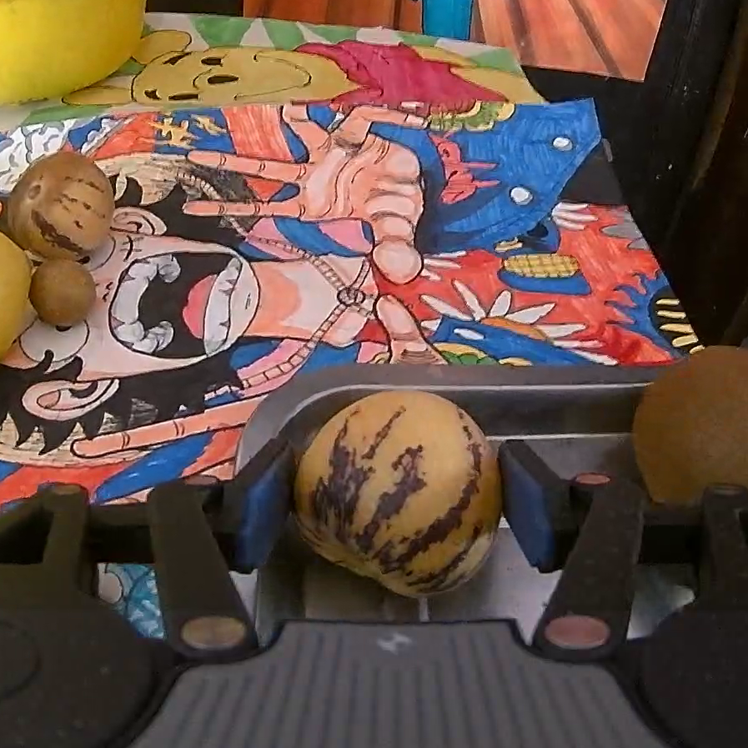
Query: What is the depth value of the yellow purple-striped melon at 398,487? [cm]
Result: ~12.0 centimeters
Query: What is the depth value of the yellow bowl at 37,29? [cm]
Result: ~31.7 centimeters
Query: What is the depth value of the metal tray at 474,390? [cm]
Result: ~19.9 centimeters
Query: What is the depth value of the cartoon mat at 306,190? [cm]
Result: ~30.5 centimeters
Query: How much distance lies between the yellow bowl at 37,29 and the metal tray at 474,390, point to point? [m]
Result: ~0.345 meters
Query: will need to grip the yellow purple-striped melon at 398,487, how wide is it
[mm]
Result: ~46 millimeters
